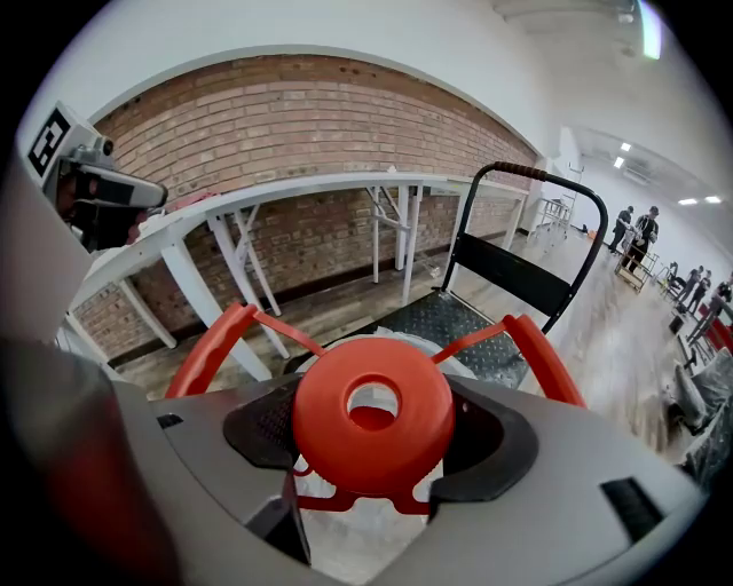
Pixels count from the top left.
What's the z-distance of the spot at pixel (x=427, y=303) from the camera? That's 0.845 m.
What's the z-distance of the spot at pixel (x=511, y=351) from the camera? That's 0.595 m.
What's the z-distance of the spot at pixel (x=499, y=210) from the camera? That's 1.870 m.
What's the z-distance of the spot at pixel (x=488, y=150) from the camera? That's 1.245 m.
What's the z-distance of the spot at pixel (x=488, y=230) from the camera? That's 1.953 m.
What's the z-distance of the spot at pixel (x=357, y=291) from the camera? That's 1.229 m.
